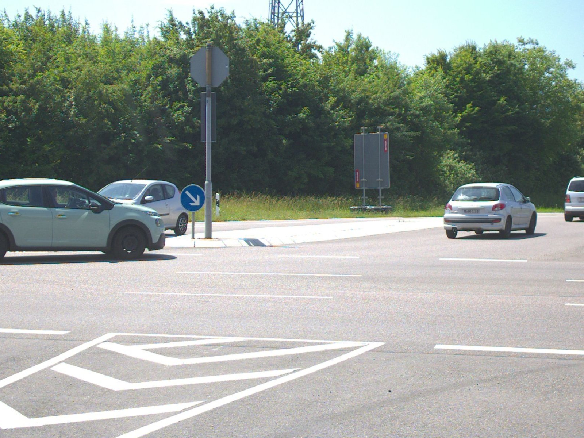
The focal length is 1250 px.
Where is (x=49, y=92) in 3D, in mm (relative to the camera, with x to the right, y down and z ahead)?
(-11302, -5859, 58076)

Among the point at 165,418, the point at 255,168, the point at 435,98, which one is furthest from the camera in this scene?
the point at 435,98

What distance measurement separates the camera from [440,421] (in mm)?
8480

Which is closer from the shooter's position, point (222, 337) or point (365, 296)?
point (222, 337)

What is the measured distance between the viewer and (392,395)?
31.0 ft

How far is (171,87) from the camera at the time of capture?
6037 centimetres

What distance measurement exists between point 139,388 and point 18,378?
107 centimetres

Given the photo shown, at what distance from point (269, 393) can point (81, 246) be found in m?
13.8

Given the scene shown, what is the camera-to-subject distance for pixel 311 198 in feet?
191

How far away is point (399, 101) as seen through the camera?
234 feet

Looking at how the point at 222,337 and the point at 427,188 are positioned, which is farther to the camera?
the point at 427,188

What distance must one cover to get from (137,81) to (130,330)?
4757cm

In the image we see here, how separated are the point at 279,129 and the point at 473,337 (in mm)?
52862

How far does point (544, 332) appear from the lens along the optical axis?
13.5 meters

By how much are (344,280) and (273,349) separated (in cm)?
732

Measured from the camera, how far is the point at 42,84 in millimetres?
57511

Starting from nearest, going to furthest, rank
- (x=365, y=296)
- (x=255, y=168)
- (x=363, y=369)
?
(x=363, y=369), (x=365, y=296), (x=255, y=168)

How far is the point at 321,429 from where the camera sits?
8.06 m

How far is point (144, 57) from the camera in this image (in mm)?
63553

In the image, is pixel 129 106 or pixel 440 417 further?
pixel 129 106

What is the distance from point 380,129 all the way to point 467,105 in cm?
847

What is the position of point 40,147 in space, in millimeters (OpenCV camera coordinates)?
(-11342, -3194, 56280)

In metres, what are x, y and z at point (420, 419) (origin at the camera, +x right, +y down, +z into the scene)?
(0.86, 1.34, 8.43)
